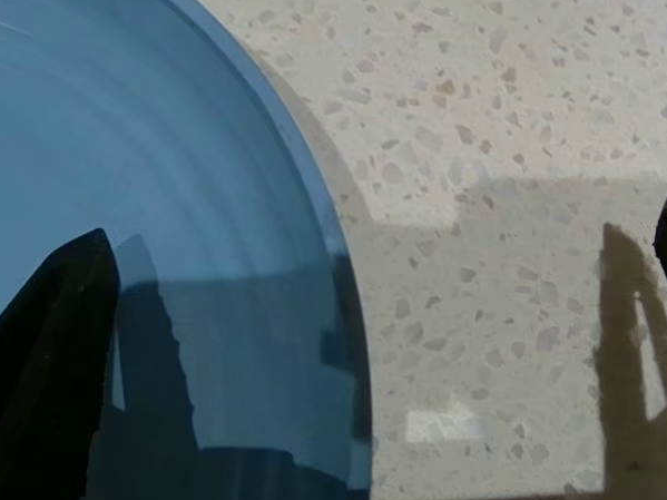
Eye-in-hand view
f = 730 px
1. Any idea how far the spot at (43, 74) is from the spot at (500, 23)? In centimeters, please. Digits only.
9
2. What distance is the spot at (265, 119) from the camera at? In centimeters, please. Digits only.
13
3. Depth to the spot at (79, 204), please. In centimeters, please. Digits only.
14
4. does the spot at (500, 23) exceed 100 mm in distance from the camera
yes
